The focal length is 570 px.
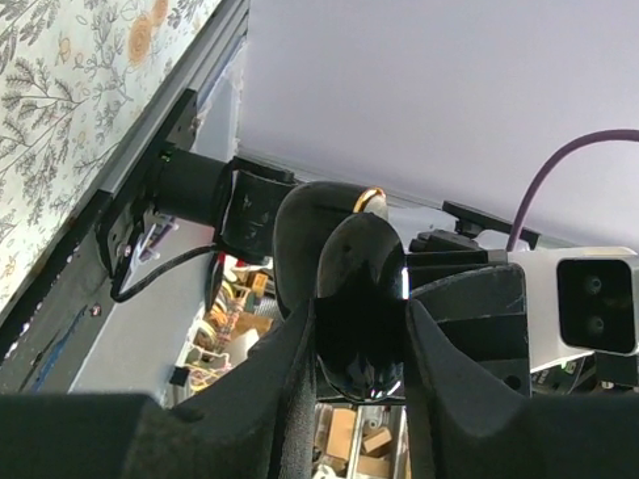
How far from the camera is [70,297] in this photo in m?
0.440

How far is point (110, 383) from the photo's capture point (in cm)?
60.4

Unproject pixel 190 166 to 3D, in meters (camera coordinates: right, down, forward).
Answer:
(-0.114, -0.066, 0.519)

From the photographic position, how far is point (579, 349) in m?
0.253

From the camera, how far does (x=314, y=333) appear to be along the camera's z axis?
0.425ft

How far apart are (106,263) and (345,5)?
0.436 meters

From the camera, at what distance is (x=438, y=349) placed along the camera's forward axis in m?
0.104

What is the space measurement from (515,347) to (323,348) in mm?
140

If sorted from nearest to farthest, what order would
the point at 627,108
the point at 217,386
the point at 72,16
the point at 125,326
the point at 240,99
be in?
the point at 217,386, the point at 72,16, the point at 125,326, the point at 627,108, the point at 240,99

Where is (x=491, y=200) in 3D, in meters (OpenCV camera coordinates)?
(0.276, -0.063, 0.882)

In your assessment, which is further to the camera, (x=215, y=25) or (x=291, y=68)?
(x=291, y=68)

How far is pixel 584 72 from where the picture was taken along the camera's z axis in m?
0.692

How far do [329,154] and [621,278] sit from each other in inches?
27.16

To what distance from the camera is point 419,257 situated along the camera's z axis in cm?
27.1

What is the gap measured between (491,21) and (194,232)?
466 mm

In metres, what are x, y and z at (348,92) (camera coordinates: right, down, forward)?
(0.042, -0.209, 0.800)

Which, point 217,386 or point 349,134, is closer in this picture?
point 217,386

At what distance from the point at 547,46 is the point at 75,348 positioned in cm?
61.8

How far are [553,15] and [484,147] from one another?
0.216m

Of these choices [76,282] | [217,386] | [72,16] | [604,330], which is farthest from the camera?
[76,282]

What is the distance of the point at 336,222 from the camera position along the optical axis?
15.0 cm

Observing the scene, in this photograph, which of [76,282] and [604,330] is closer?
[604,330]

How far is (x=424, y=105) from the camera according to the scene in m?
0.784
